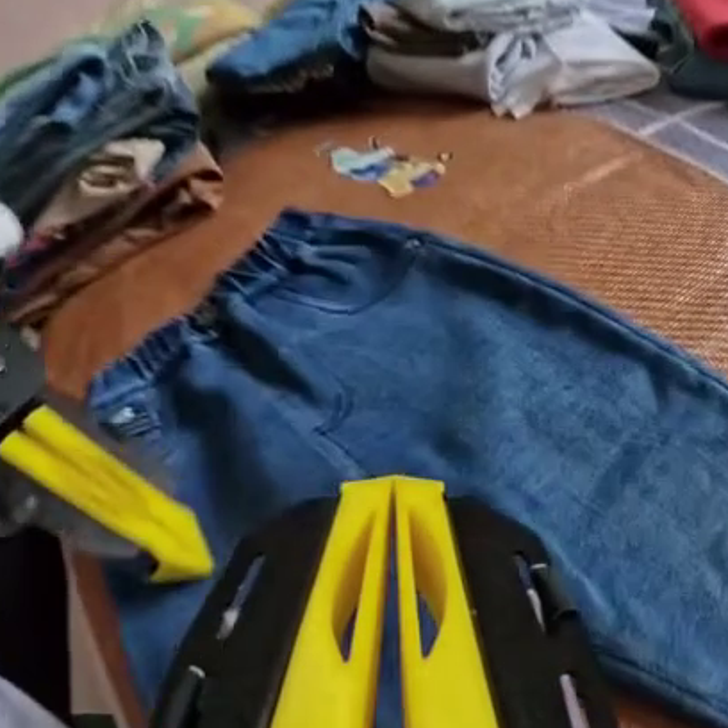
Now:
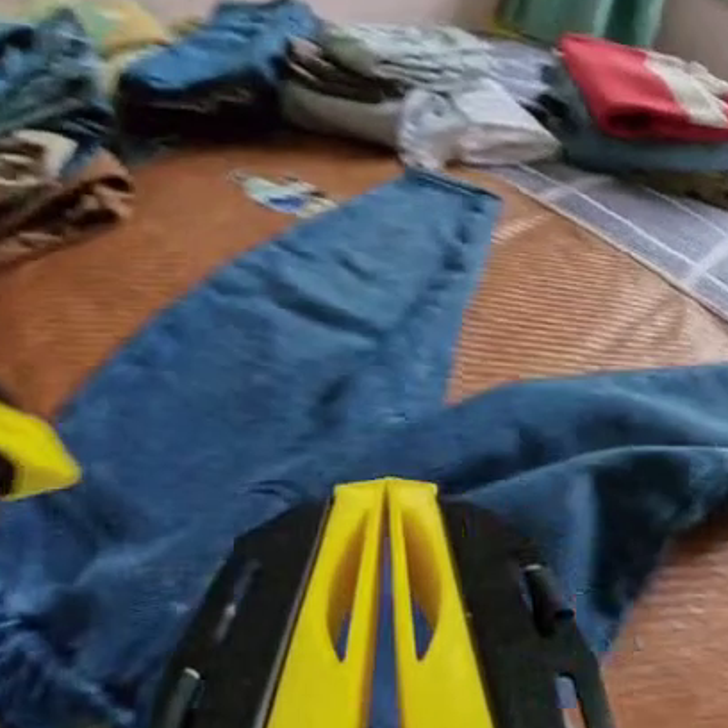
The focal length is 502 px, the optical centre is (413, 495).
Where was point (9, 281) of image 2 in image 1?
[118, 276]
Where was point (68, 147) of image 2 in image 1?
[157, 151]
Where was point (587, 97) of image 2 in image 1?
[689, 19]
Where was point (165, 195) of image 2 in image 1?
[256, 179]
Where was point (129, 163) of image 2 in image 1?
[223, 152]
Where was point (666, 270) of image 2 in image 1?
out of view
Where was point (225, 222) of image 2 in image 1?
[310, 199]
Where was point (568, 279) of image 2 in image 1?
[660, 223]
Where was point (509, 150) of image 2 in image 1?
[605, 86]
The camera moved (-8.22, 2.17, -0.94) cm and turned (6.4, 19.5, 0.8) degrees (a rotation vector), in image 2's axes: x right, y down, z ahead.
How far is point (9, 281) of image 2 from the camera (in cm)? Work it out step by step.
In image 1: (118, 276)
Lens distortion: too large to triangulate
Estimated depth ≈ 39.8 cm
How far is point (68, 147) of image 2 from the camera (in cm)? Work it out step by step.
In image 1: (157, 151)
Lens distortion: too large to triangulate
Estimated depth ≈ 39.9 cm
